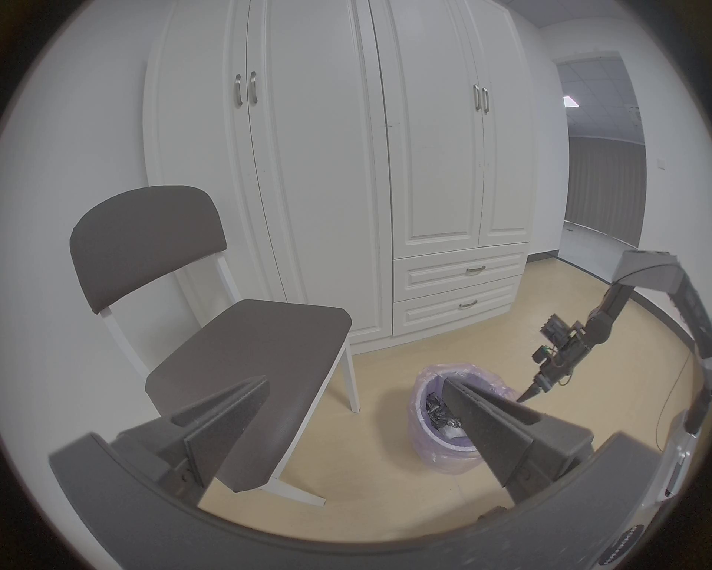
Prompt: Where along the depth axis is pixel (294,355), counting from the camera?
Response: 0.324 m

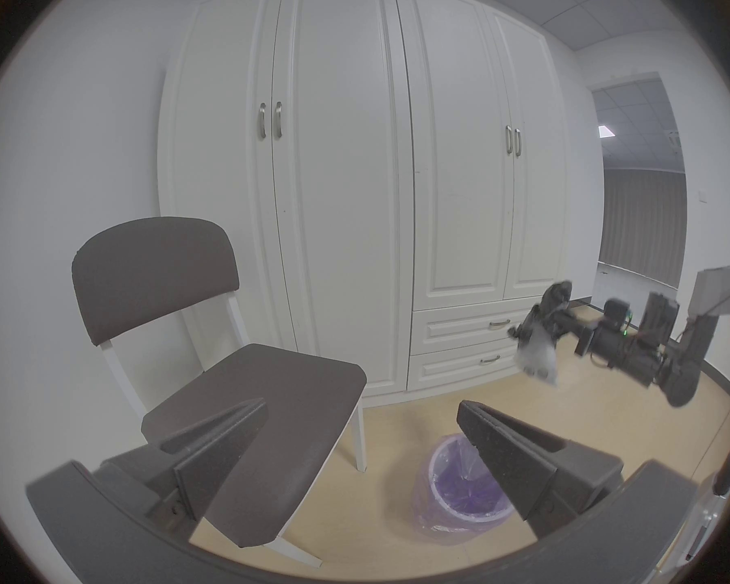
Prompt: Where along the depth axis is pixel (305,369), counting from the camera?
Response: 0.443 m

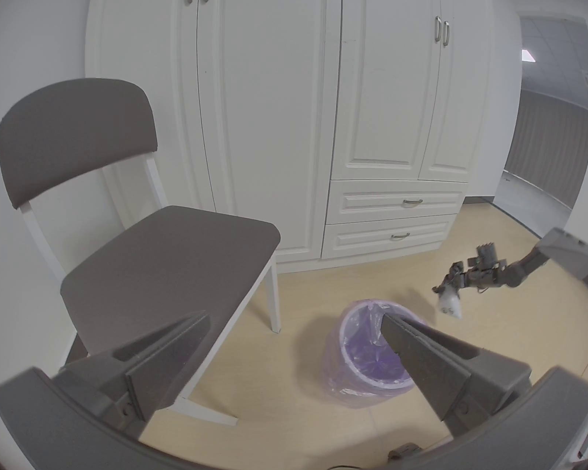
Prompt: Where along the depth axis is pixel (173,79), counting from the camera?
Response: 0.367 m

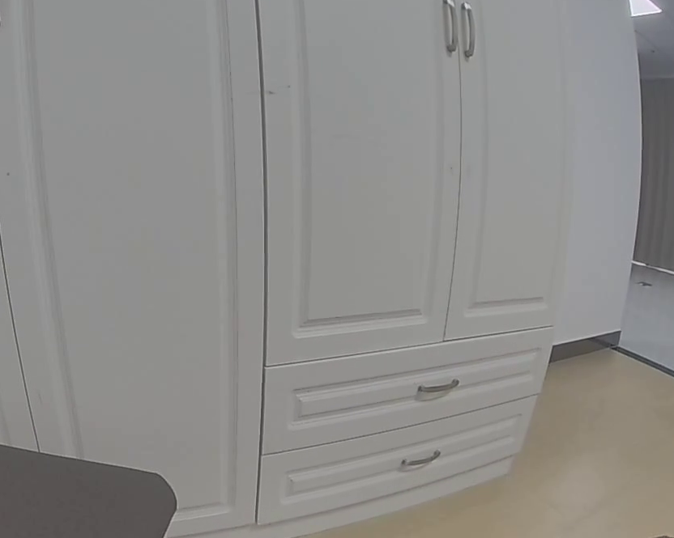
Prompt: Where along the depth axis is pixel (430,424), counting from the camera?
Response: 0.943 m

